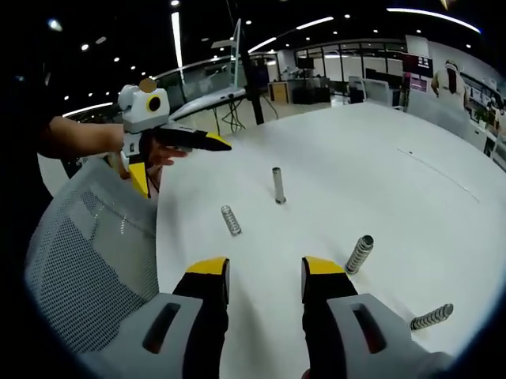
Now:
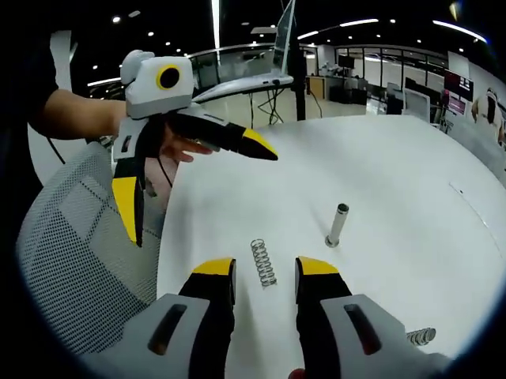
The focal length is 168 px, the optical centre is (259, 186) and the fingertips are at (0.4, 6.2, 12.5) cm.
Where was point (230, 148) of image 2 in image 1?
[199, 147]
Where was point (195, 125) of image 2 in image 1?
[174, 137]
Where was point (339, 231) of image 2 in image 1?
[282, 190]
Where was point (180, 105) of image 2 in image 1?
[162, 122]
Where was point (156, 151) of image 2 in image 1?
[148, 156]
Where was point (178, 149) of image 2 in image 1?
[162, 156]
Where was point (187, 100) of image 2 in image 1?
[166, 118]
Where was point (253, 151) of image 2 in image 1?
[214, 146]
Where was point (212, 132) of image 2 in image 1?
[185, 139]
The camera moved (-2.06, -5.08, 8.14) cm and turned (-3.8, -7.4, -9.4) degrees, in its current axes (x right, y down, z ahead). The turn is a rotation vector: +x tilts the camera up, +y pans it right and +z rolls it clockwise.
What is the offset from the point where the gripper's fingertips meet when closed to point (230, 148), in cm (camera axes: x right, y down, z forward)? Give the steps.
Match in image 1: (199, 147)
Lens distortion: too large to triangulate
Depth ~ 18.6 cm
Right of the camera ~ -3.4 cm
Down from the camera ~ -4.4 cm
From the fingertips = (right, down, depth) - fingertips = (-3.4, -4.4, 18.6) - (0.4, 6.2, 12.5) = (-3.8, -10.6, 6.1) cm
Between the fingers? no
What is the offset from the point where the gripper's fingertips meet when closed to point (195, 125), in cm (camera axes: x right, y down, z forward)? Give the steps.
Match in image 1: (174, 137)
Lens distortion: too large to triangulate
Depth ~ 17.3 cm
Right of the camera ~ -7.3 cm
Down from the camera ~ -6.9 cm
From the fingertips = (right, down, depth) - fingertips = (-7.3, -6.9, 17.3) - (0.4, 6.2, 12.5) = (-7.7, -13.1, 4.8) cm
Between the fingers? no
